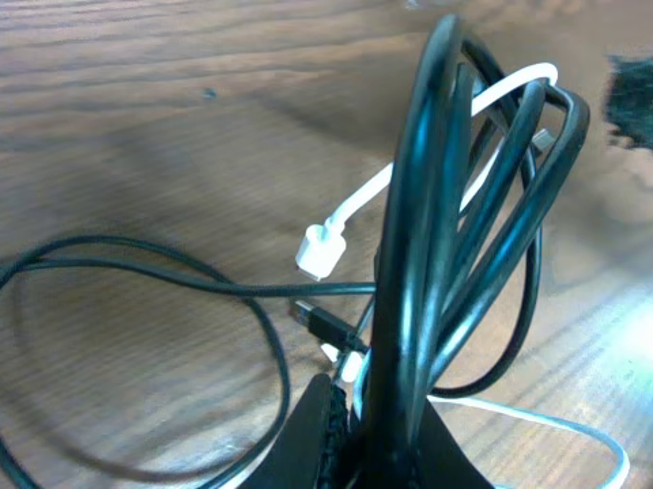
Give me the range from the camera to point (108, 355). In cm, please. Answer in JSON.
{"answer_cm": 22.2}
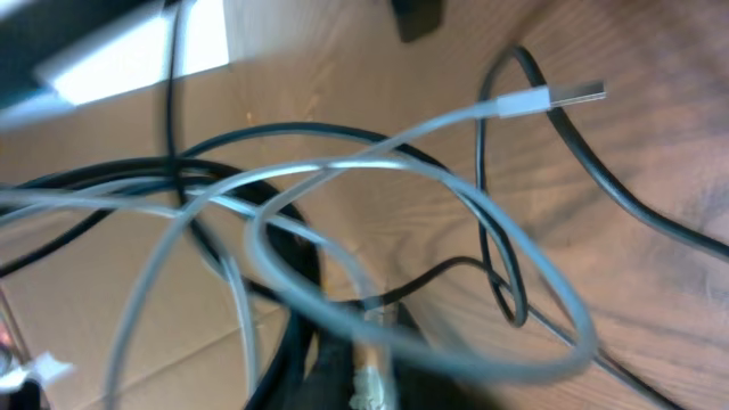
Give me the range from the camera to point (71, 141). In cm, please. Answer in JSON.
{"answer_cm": 79.9}
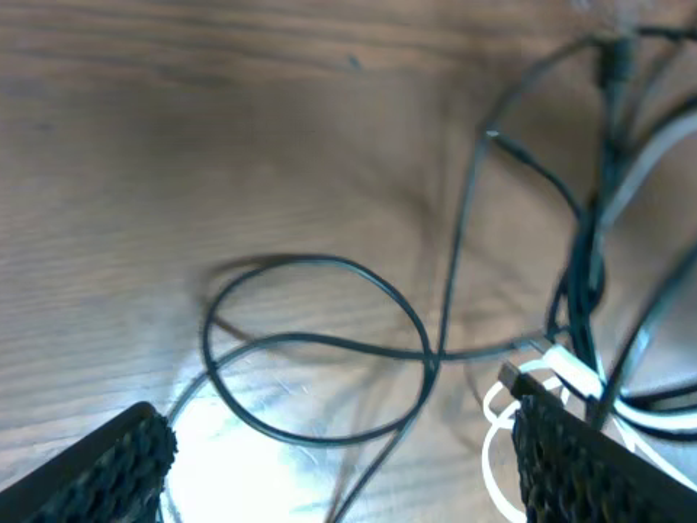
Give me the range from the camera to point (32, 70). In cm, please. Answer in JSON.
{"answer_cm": 24.0}
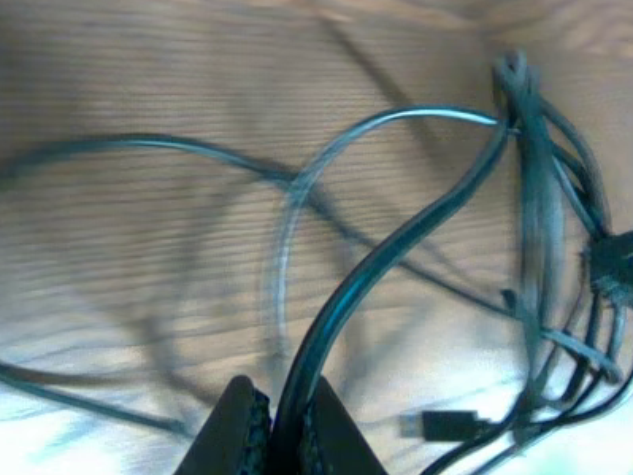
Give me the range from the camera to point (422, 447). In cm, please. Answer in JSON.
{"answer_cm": 31.7}
